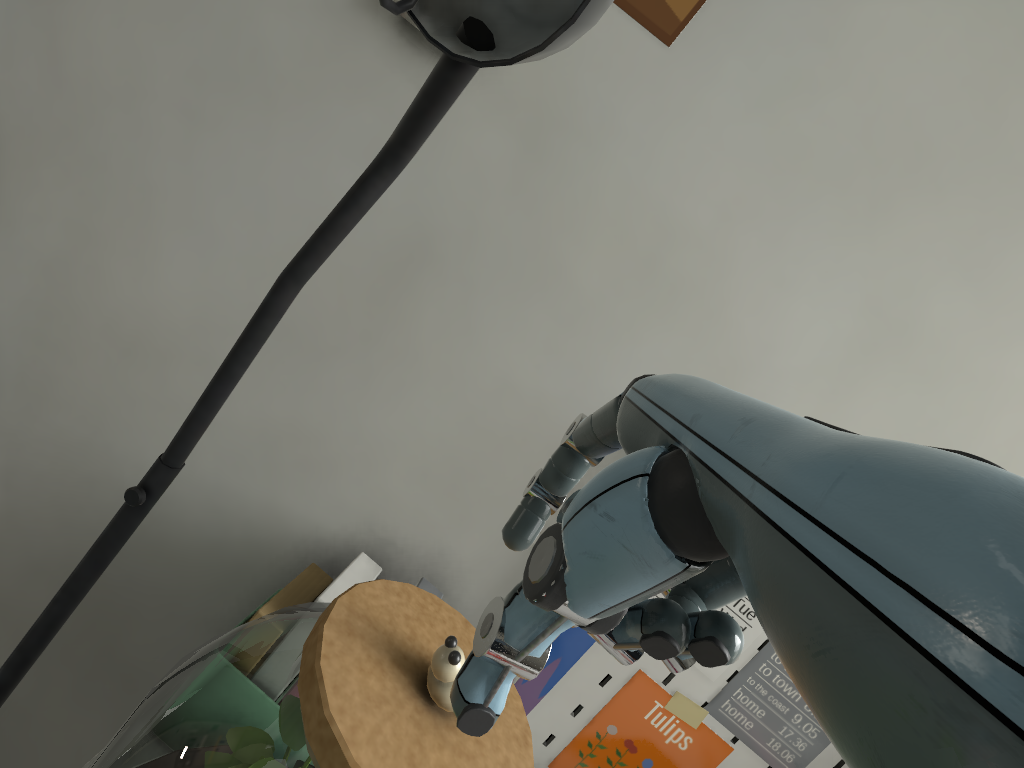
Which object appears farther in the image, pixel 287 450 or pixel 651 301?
pixel 287 450

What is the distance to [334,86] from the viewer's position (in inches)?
17.80

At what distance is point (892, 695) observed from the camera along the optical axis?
0.162 feet

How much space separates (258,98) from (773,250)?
1.648 feet

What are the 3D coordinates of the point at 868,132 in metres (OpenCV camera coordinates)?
(0.309, -0.218, 0.415)

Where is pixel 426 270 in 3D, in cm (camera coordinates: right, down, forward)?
(-8.1, -10.8, 45.6)

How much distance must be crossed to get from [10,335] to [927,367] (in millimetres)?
893

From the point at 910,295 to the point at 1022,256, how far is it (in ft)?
0.31

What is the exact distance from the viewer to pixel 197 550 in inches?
19.52

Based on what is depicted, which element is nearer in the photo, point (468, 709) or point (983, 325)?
point (468, 709)

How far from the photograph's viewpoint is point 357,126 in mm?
453

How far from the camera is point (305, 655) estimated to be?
208 mm

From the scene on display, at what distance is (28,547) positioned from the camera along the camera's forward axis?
513 mm

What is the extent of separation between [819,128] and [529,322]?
0.30m

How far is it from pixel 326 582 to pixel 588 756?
0.955 ft

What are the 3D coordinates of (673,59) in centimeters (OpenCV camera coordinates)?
(14.3, -28.8, 42.5)

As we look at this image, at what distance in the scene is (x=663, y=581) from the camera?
0.11m

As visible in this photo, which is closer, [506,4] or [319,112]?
[506,4]

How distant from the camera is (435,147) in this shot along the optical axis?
17.63 inches

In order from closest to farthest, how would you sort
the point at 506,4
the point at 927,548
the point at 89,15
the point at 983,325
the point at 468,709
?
the point at 927,548, the point at 468,709, the point at 506,4, the point at 983,325, the point at 89,15

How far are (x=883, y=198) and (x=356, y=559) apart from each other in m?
0.56

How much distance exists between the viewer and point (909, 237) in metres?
0.42

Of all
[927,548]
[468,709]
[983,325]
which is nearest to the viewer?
[927,548]
